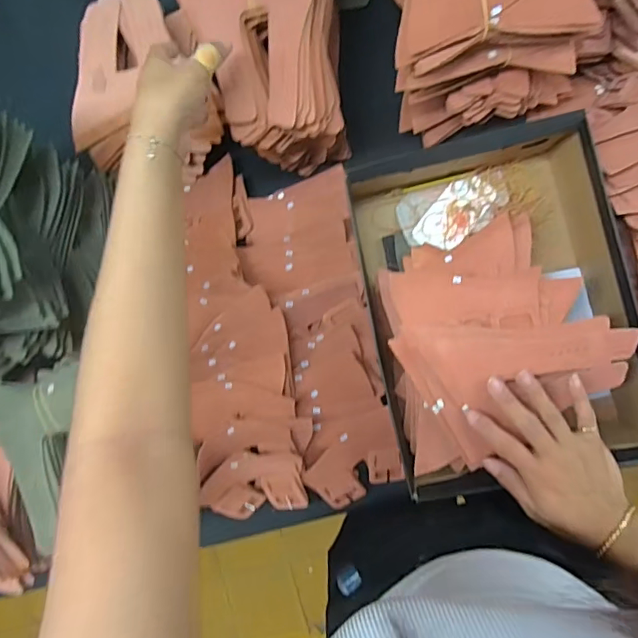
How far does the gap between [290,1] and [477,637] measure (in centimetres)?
48.0

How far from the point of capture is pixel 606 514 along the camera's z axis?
446mm

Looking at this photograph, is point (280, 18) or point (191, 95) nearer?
point (191, 95)

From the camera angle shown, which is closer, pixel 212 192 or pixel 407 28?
pixel 407 28

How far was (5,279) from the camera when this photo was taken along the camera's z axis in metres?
0.39

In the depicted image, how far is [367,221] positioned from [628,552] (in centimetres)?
39.8

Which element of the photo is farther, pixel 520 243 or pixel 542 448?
pixel 520 243

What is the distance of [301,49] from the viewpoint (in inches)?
16.62

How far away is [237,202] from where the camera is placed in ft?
1.96

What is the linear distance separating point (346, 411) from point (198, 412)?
0.551 ft

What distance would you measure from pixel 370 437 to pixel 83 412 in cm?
35.4

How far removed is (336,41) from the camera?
0.55 meters

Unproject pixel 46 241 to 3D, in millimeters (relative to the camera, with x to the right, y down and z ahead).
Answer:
(-273, -79, 481)

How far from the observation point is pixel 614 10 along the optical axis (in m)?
0.48

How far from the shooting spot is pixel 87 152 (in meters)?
0.55

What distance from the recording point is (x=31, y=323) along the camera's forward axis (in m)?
0.44

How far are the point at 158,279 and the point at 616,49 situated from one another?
1.775ft

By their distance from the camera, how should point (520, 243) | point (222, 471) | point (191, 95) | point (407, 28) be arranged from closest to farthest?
point (191, 95) → point (407, 28) → point (520, 243) → point (222, 471)

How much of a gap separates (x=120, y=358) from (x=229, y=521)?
1.305 feet

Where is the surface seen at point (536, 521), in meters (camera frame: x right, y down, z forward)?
(0.194, 0.177, 0.468)

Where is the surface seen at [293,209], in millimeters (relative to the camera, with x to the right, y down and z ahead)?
(-31, -133, 573)

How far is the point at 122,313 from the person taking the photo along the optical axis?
317 millimetres

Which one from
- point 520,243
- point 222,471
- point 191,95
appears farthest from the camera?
point 222,471
